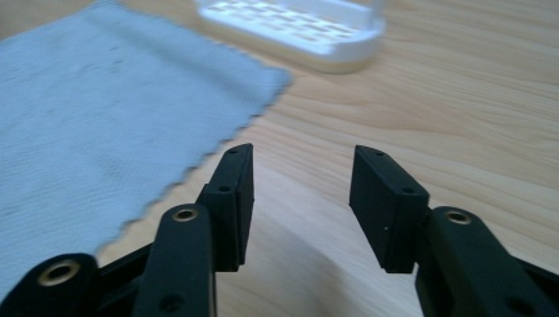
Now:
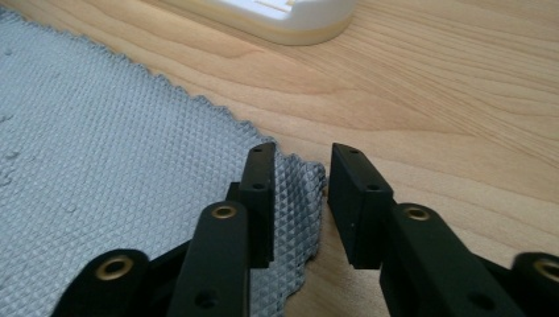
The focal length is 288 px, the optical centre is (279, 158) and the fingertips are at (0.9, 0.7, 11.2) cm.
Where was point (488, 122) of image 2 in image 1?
[477, 128]
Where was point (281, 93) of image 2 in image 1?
[321, 102]
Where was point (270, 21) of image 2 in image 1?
[316, 56]
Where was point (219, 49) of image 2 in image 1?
[278, 73]
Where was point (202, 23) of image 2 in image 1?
[266, 56]
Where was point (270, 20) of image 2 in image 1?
[316, 55]
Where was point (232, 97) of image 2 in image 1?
[286, 102]
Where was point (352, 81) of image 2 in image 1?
[374, 97]
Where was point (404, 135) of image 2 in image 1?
[412, 133]
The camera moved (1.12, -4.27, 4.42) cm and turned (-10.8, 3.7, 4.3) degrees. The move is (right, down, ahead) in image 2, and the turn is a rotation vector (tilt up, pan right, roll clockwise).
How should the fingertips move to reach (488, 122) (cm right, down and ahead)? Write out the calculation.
Match in image 1: (477, 128)
Lens distortion: small
Without the rotation = (477, 128) rotated by (10.8, -3.7, -4.3) degrees = (454, 59)
Shift in y = 59 − 122 = -63 px
Pixels from centre = 59 − 158 = -99 px
Depth = (focal length × move down − pixels from centre × move ahead) ÷ shift = (288 × (-4.27) − (-99) × 4.42) ÷ (-63) = (-1229.76 − (-437.58)) ÷ (-63) = -792.18 ÷ (-63) = 12.6 cm
Right of the camera ≈ 9.3 cm
Down from the camera ≈ -1.6 cm
Offset = (right, down, depth) − fingertips = (9.3, -1.6, 12.6) − (0.9, 0.7, 11.2) = (8.4, -2.3, 1.4) cm
Is that point where the fingertips would close? no
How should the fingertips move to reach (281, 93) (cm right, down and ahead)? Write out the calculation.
Match in image 1: (321, 102)
Lens distortion: small
Without the rotation = (321, 102) rotated by (10.8, -3.7, -4.3) degrees = (297, 41)
Shift in y = 41 − 93 = -52 px
Pixels from centre = 41 − 158 = -117 px
Depth = (focal length × move down − pixels from centre × move ahead) ÷ shift = (288 × (-4.27) − (-117) × 4.42) ÷ (-52) = (-1229.76 − (-517.14)) ÷ (-52) = -712.62 ÷ (-52) = 13.7 cm
Right of the camera = (x − centre x) × depth ÷ focal length = (281 − 279) × 13.7 ÷ 288 = 0.1 cm
Down from the camera = (y − centre y) × depth ÷ focal length = (93 − 158) × 13.7 ÷ 288 = -3.1 cm
Offset = (right, down, depth) − fingertips = (0.1, -3.1, 13.7) − (0.9, 0.7, 11.2) = (-0.8, -3.8, 2.5) cm
Is that point where the fingertips would close? no
